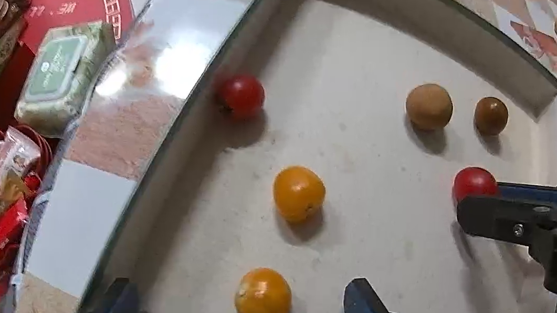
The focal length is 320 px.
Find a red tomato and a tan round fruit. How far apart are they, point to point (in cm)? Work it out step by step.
Red tomato: pixel (239, 94), depth ~ 13.6 cm
Tan round fruit: pixel (429, 106), depth ~ 13.4 cm
Gap in the image plane ~ 9.2 cm
Depth gap = 13.6 - 13.4 = 0.2 cm
Distance = sqrt(gap in the image plane**2 + depth gap**2) = sqrt(9.2**2 + 0.2**2) = 9.2 cm
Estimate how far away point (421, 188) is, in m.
0.143
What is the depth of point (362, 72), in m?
0.161
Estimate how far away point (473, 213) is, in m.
0.119
